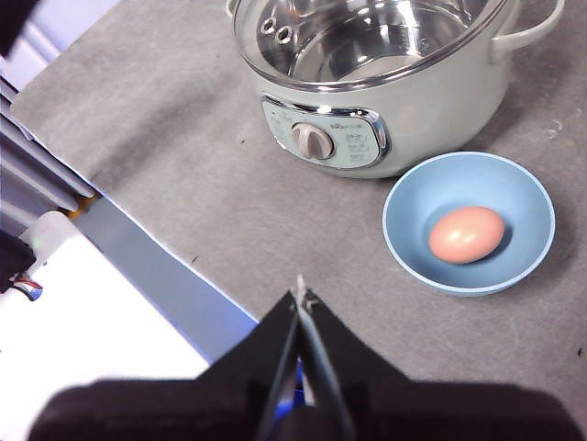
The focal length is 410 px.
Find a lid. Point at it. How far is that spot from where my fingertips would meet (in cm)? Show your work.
Where the fingertips would meet: pixel (300, 299), depth ≈ 13.4 cm
Lid: pixel (306, 45), depth ≈ 43.6 cm
Forward = object depth − fingertip depth = 43.6 − 13.4 = 30.2 cm
Right of the fingertips ≈ 0.6 cm
Down from the fingertips ≈ -20.8 cm
Distance = √(forward² + right² + down²) = √(30.2² + 0.6² + (-20.8)²) = 36.7 cm
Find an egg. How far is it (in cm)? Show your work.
Position in the image: (470, 231)
Edge pixels: (456, 209), (476, 260)
Apparent size = √((476 − 456)² + (260 − 209)²) = 55 px
Actual size ≈ 4.3 cm
Depth = focal length × actual size / apparent size = 410 × 4.3 / 55 = 32.1 cm
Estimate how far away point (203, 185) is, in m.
0.487
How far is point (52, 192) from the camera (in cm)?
152.1
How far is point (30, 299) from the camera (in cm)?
48.8
